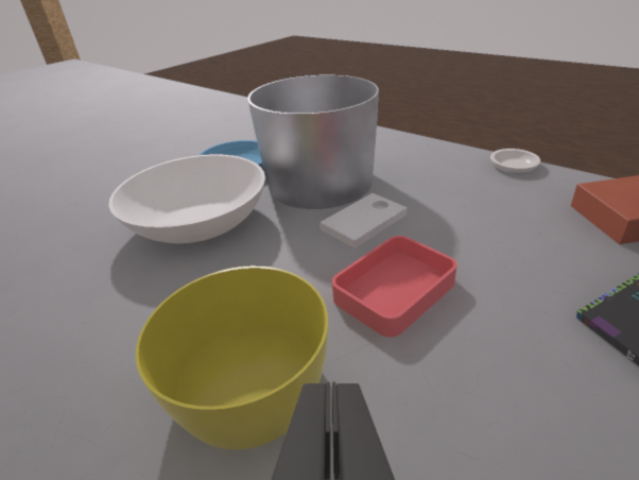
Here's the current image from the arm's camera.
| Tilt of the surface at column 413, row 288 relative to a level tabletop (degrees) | 0 degrees |
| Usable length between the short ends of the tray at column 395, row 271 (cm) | 8 cm |
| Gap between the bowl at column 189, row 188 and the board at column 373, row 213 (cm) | 6 cm |
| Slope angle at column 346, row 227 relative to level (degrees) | 1 degree |
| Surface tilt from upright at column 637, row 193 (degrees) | 90 degrees |
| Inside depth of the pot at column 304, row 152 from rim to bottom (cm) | 10 cm |
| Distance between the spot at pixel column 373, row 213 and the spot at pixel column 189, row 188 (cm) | 21 cm |
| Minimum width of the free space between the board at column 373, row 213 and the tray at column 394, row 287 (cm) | 3 cm |
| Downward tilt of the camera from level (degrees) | 35 degrees |
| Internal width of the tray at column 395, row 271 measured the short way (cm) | 6 cm |
